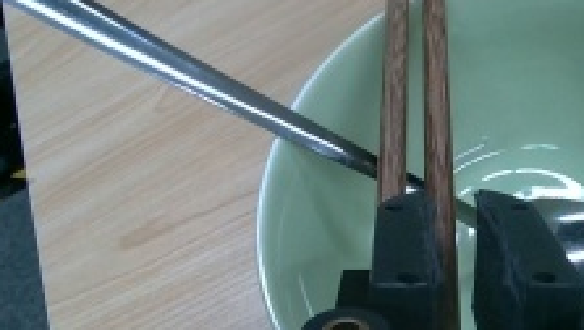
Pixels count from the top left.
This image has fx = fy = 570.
Depth-wise, the spot at (87, 161) or the metal spoon near (155, 56): which comes first?
the metal spoon near (155, 56)

Depth-wise, the spot at (237, 3) or the spot at (561, 216): which comes first?
the spot at (561, 216)

Depth-wise, the spot at (19, 202) or the spot at (522, 127): which comes first?
the spot at (522, 127)

Depth-wise, the spot at (407, 307) or the spot at (344, 216): which comes first?
the spot at (407, 307)

Kindly provide the distance between the metal spoon near (155, 56) and the spot at (407, 307).
9.0 cm

